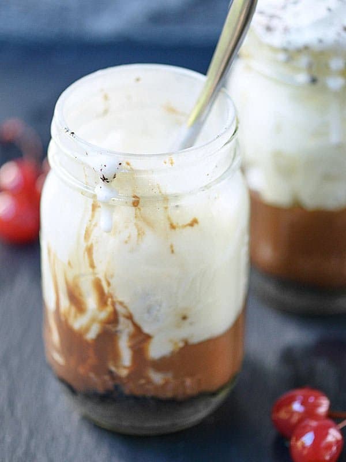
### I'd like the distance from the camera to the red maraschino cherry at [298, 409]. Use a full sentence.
Along the camera's viewing axis, the red maraschino cherry at [298, 409] is 50 cm out.

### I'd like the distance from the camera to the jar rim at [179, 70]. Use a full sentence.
Along the camera's viewing axis, the jar rim at [179, 70] is 49 cm out.

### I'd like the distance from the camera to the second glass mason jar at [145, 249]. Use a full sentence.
Along the camera's viewing axis, the second glass mason jar at [145, 249] is 46 cm out.

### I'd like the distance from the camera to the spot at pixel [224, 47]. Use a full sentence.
Along the camera's viewing axis, the spot at pixel [224, 47] is 46 cm out.

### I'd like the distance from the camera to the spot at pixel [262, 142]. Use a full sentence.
Along the camera's viewing axis, the spot at pixel [262, 142] is 54 cm out.

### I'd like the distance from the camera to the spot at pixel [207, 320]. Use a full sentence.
Along the camera's viewing axis, the spot at pixel [207, 320] is 48 cm out.

